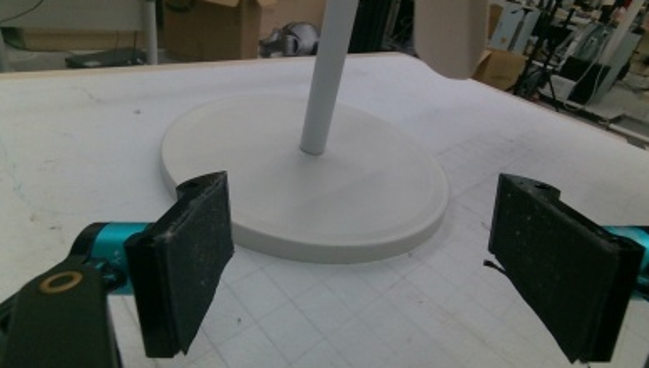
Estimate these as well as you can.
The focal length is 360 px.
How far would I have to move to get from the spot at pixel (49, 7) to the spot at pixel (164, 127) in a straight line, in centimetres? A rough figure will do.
About 173 centimetres.

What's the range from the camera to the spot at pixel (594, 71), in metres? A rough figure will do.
About 3.02 metres.

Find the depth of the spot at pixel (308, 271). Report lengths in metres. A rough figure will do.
About 0.18 metres.

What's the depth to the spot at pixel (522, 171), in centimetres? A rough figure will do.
About 35 centimetres.

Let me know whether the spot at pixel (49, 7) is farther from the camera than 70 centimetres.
Yep.

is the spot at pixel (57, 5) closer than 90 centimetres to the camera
Nope.

